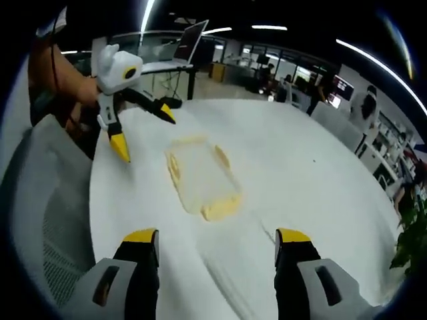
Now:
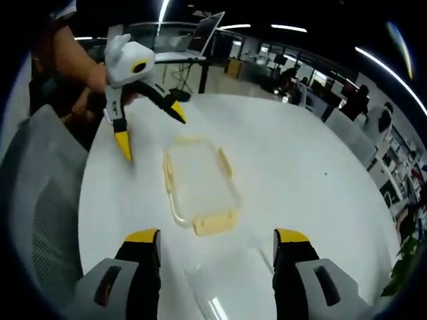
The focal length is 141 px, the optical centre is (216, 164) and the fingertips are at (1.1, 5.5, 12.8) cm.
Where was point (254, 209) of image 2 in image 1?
[254, 194]
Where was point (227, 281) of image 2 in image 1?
[238, 257]
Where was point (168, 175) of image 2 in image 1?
[174, 171]
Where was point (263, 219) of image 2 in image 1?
[263, 202]
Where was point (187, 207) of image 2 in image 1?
[193, 197]
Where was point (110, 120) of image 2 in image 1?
[105, 124]
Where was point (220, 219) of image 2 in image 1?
[225, 205]
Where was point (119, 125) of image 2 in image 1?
[115, 128]
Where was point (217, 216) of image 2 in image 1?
[222, 202]
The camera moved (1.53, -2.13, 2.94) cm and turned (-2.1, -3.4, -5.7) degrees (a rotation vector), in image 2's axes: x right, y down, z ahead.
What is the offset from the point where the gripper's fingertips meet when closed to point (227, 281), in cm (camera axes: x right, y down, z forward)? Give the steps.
In image 1: (238, 257)
Lens distortion: too large to triangulate
Depth: about 13.6 cm
Right of the camera: about 1.4 cm
Down from the camera: about 15.2 cm
From the fingertips = (right, down, depth) - fingertips = (1.4, 15.2, 13.6) - (1.1, 5.5, 12.8) = (0.3, 9.7, 0.8) cm
Would closing now pinch that exact spot? no
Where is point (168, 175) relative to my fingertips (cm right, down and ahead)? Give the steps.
In image 1: (174, 171)
Lens distortion: small
With the camera's turn undone = (174, 171) rotated by (2.1, 3.4, 5.7) degrees = (183, 162)
Disparity in x = 183 - 168 = 15 px
Pixels from centre = 183 - 216 = -33 px
Depth = (focal length * move right - pixels from centre * move ahead) / disparity = (141 * 1.53 - (-33) * 2.94) / 15 = (215.73 - (-97.02)) / 15 = 312.75 / 15 = 20.9 cm
Right of the camera: about -7.4 cm
Down from the camera: about 1.8 cm
From the fingertips = (right, down, depth) - fingertips = (-7.4, 1.8, 20.9) - (1.1, 5.5, 12.8) = (-8.5, -3.7, 8.1) cm
Would closing now pinch that exact spot? no
